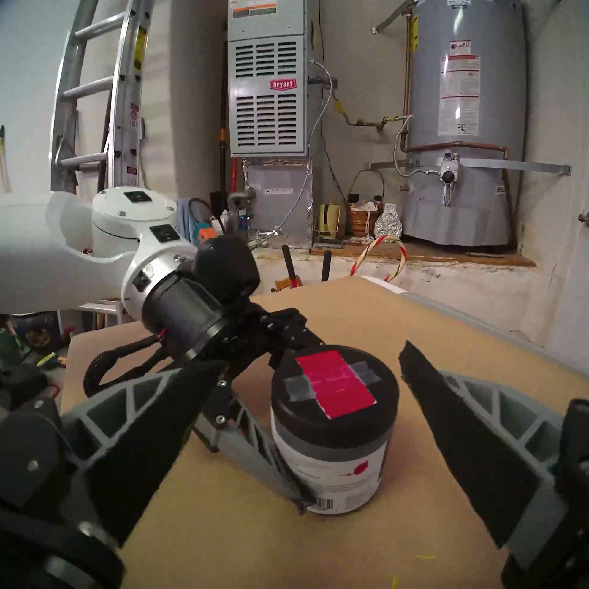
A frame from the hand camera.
Work out how far the lid at pixel (333,387) is from the camera's viewpoint. Give it in meters. Digits only. -> 0.152
Width across the lid at pixel (333,387), please. Give it in meters. Digits only. -> 0.067
